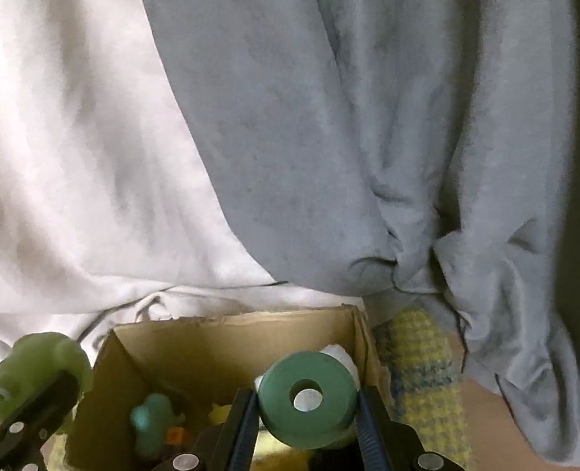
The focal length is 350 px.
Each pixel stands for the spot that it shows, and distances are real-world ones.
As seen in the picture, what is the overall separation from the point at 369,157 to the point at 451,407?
0.28 meters

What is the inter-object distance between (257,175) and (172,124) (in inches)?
4.78

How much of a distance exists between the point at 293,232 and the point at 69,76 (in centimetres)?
28.2

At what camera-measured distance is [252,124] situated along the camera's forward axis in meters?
0.29

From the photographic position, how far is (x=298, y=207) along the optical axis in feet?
1.07

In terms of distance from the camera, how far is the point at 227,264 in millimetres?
442

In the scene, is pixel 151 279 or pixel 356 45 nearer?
pixel 356 45

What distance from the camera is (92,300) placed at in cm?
40.1

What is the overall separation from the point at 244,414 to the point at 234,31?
0.26 metres

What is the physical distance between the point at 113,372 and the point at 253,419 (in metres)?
0.24

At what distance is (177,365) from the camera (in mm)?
309

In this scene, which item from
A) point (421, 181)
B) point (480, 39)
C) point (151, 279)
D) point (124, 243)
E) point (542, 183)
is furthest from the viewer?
point (151, 279)

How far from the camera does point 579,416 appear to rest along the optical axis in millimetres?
231

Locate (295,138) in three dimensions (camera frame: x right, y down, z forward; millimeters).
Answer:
(4, -79, 275)

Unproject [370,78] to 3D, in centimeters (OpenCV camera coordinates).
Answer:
(6.3, -13.2, 26.1)

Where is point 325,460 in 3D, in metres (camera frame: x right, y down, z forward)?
(0.028, 0.178, 0.235)

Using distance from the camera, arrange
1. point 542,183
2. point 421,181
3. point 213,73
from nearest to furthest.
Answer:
point 542,183 < point 213,73 < point 421,181

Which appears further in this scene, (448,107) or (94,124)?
(448,107)

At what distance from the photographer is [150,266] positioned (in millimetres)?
384

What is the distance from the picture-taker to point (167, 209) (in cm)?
38.1

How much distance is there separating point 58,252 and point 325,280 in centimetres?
33.9

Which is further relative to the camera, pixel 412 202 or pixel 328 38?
pixel 412 202

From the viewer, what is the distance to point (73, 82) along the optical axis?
26.0 cm
